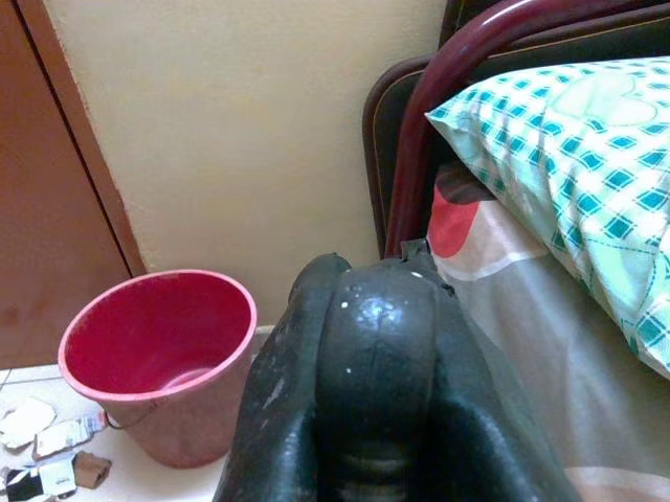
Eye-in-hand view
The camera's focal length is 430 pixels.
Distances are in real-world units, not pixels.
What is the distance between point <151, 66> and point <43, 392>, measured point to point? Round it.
About 74 cm apart.
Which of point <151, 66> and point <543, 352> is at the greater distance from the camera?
Looks like point <151, 66>.
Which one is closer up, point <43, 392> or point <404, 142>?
Point <404, 142> is nearer the lens.
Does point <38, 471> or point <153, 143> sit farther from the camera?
I'd go with point <38, 471>.
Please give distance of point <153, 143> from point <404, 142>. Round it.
It comes to 38 cm.
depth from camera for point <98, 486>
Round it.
It's about 77 cm away.
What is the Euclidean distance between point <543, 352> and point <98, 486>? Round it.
Looks like 81 cm.
